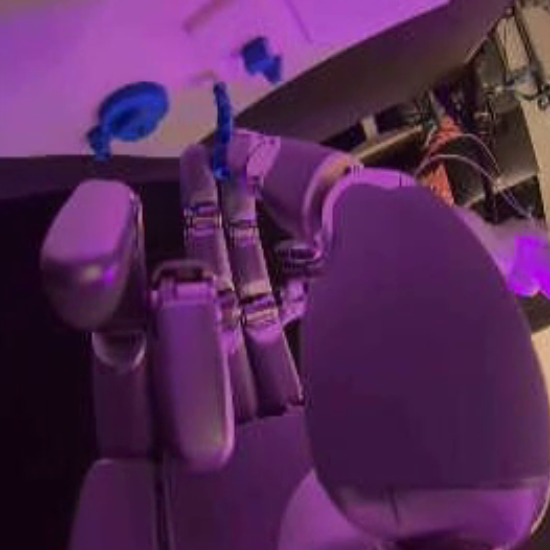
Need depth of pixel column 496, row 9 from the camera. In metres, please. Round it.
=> 0.24 metres.
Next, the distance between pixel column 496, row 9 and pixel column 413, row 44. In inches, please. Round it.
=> 6 inches.
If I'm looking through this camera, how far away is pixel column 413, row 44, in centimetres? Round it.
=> 31 centimetres.
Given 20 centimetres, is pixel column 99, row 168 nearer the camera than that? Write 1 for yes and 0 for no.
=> 0
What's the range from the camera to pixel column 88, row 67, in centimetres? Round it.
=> 14 centimetres.
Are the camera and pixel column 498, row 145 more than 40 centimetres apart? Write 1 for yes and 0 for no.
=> 1
